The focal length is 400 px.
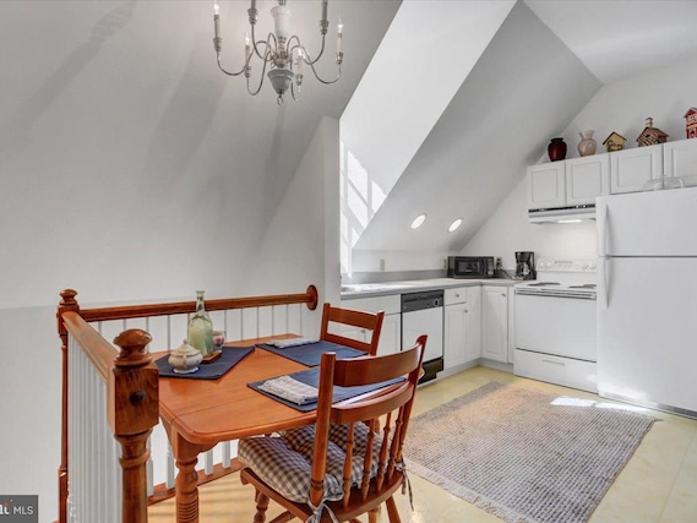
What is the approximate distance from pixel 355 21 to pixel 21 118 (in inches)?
68.0

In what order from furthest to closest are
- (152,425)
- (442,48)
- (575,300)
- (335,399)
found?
(575,300), (442,48), (335,399), (152,425)

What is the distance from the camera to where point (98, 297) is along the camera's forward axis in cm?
245

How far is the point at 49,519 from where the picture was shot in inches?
93.2

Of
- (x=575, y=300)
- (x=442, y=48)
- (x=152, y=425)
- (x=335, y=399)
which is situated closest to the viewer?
(x=152, y=425)

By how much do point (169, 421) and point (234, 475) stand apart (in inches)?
55.6

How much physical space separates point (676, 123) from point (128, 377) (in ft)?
15.4

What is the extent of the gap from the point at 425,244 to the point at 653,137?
7.39 ft

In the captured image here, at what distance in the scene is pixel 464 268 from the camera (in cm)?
476

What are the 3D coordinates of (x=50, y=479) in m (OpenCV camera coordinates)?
(-1.79, 1.31, 2.37)

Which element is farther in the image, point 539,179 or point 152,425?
point 539,179

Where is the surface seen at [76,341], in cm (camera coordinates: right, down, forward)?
(-85, 25, 123)

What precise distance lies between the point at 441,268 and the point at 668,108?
2625 millimetres

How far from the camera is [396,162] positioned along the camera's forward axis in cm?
340

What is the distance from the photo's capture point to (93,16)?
5.59 ft

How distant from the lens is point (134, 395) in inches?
27.1

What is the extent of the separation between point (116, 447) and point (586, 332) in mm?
3677

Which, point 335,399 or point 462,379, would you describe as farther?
point 462,379

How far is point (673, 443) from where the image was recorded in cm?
257

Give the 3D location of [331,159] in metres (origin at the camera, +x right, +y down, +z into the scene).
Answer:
(-0.11, -0.66, 2.59)

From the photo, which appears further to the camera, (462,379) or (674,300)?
(462,379)

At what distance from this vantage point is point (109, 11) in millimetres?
1719

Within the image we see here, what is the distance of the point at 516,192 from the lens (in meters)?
4.59
